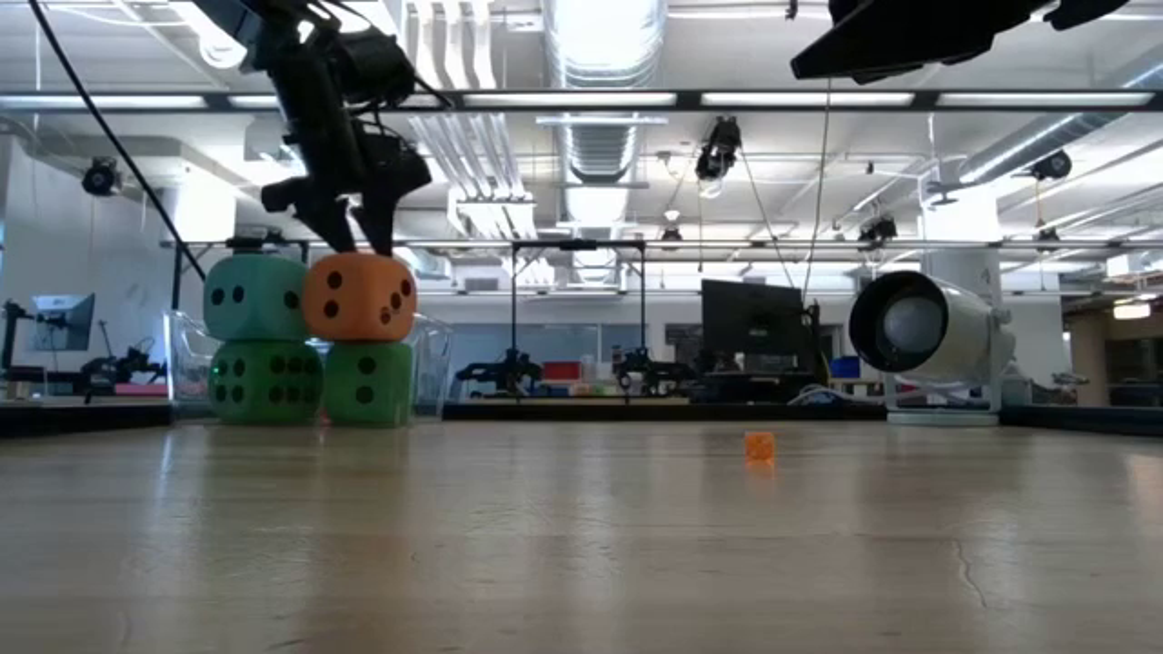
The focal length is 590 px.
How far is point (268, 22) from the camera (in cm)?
52.1
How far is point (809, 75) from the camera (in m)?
0.31
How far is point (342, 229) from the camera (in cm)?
64.1
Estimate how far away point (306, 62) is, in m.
0.53
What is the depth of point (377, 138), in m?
0.61
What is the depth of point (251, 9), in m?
0.51
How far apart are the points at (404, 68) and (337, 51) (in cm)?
6.5
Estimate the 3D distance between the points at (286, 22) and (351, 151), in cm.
11.8
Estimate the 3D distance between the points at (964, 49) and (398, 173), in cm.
44.0
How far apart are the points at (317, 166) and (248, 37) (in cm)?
12.7
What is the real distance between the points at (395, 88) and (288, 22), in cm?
10.9
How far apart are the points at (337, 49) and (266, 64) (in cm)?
7.9
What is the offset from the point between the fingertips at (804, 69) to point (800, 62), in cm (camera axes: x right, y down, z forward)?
-0.2, -0.4, 0.0
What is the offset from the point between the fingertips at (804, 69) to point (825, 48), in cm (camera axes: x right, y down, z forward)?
0.8, -0.7, -0.9
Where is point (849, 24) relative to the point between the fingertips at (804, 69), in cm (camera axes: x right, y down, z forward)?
1.8, -1.7, -1.3
